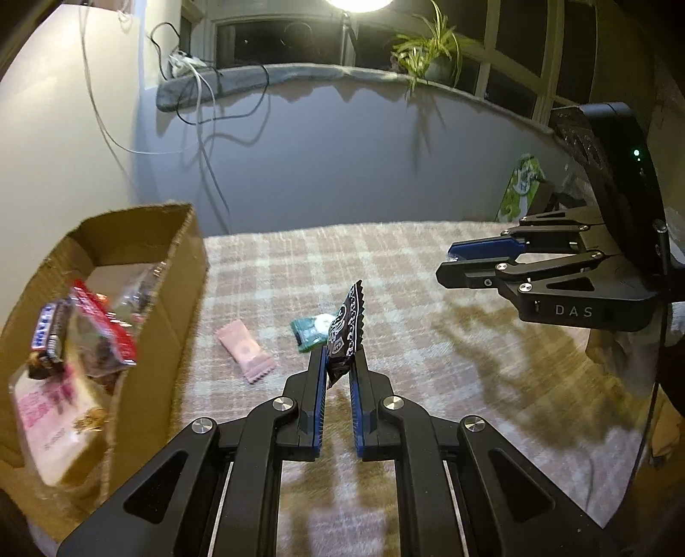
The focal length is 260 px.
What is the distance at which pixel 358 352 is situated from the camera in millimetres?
111

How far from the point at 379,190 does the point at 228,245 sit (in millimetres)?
563

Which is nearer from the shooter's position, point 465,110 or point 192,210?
point 192,210

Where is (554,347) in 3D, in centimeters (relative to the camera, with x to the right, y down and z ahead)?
(21.5, 6.3, 19.0)

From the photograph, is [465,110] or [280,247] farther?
[465,110]

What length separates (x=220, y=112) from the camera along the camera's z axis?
46.0 cm

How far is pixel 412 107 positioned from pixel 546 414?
70.7 centimetres

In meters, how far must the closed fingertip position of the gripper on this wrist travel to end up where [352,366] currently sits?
0.024

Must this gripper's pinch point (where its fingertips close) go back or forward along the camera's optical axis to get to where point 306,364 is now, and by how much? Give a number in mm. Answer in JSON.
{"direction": "forward", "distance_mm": 40}

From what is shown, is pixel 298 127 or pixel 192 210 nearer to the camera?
pixel 192 210

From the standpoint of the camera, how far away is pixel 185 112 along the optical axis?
427mm

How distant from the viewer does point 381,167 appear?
66.3cm

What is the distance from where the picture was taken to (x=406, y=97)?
53.5 cm

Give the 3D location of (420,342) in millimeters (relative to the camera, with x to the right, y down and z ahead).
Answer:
(63, 44, 191)

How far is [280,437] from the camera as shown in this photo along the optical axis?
68mm

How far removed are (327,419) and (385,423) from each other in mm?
81

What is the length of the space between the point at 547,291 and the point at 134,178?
2.170 feet

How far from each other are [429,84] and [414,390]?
2.365 feet

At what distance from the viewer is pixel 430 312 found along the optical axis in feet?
0.697

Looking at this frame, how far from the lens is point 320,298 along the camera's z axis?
213mm

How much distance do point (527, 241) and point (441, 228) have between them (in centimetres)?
16.5

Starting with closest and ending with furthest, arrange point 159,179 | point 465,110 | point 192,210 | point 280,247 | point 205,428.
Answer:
1. point 205,428
2. point 192,210
3. point 280,247
4. point 159,179
5. point 465,110

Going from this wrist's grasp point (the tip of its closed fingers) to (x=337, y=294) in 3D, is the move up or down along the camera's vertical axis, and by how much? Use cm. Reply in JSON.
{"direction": "up", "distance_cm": 2.6}

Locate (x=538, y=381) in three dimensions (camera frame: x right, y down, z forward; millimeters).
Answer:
(171, 83, 164)

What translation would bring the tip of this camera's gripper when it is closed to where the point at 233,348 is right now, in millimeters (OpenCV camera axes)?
(-72, 9, 38)

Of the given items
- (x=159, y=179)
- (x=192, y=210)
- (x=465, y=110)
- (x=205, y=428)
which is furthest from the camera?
(x=465, y=110)

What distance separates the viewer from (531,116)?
63.8 cm
